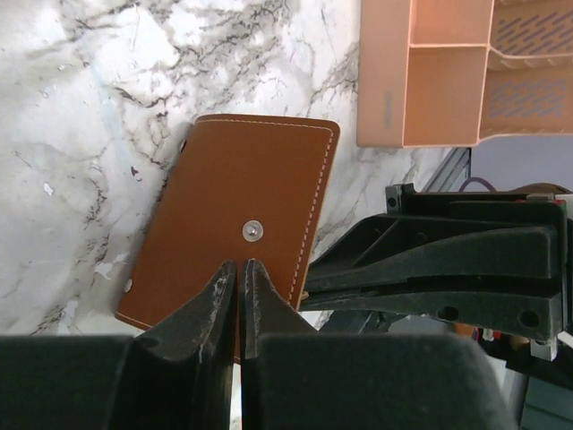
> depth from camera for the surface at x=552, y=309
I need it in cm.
17.2
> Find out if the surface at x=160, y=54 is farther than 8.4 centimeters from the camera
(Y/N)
Y
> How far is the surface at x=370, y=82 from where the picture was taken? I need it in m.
0.341
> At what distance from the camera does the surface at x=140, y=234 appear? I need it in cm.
18.3
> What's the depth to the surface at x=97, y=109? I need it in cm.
15.7
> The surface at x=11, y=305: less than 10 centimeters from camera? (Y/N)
N
